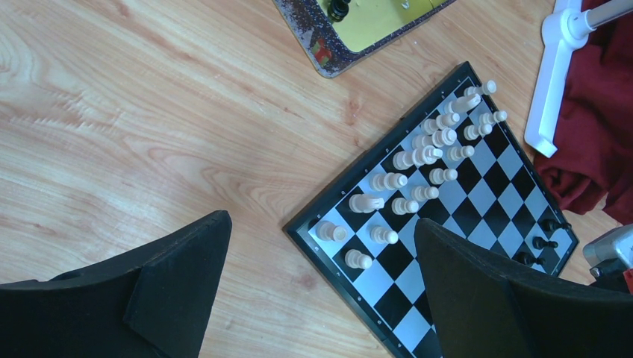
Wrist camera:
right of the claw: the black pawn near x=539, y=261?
yes

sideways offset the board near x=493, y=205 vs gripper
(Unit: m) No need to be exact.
right by 0.19 metres

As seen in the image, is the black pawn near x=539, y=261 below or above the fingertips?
below

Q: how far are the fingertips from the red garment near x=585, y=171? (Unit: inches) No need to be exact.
around 15 inches

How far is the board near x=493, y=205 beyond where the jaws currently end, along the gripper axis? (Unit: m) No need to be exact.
around 0.13 metres

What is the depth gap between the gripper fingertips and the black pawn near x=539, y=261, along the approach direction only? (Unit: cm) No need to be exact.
around 9 centimetres

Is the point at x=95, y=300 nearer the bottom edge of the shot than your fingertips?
yes

